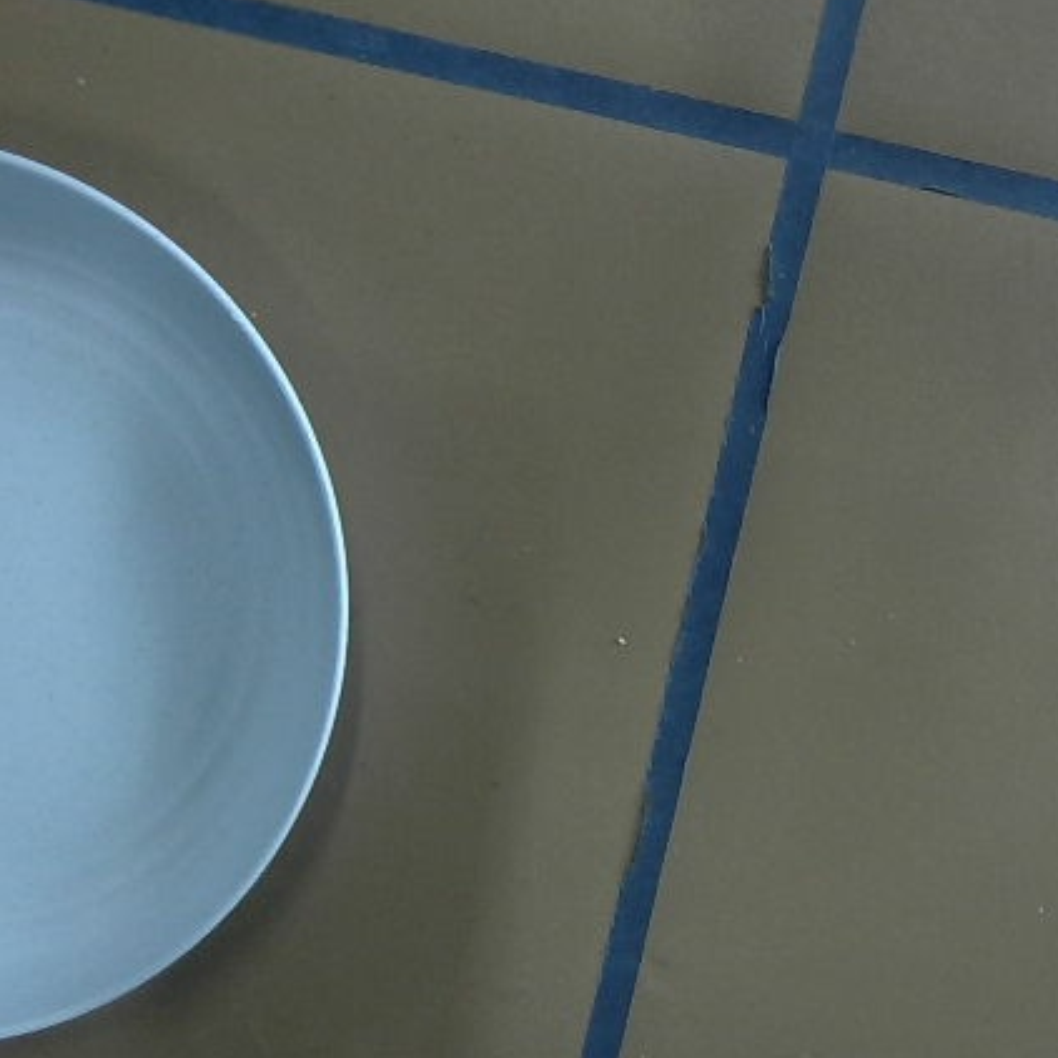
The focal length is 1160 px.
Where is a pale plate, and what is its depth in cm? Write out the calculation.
Pixel: (109, 560)
Endpoints: (110, 201), (110, 999)
Apparent size = 999 - 201 = 798 px
Physical size ~ 20.1 cm
Distance from the camera = focal length * physical size / apparent size = 1160 * 20.1 / 798 = 29.2 cm
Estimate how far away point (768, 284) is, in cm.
31.1
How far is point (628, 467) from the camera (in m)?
0.313
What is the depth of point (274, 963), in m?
0.321
